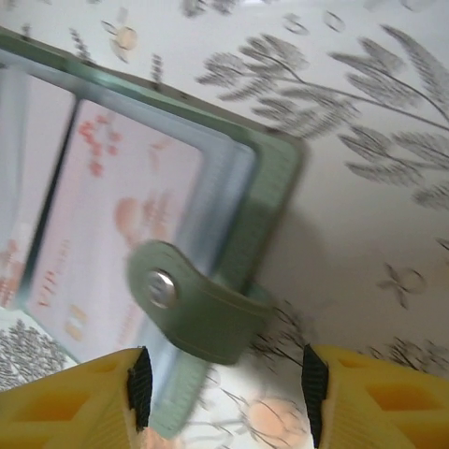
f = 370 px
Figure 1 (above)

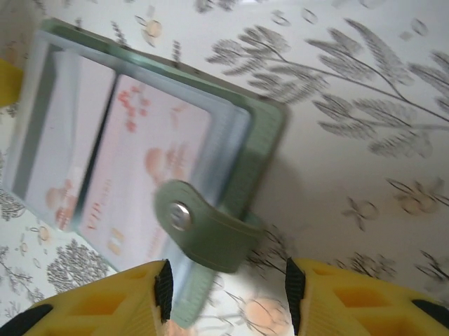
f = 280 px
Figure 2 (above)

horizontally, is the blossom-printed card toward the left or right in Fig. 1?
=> Left.
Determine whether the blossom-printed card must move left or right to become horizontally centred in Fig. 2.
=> Right.
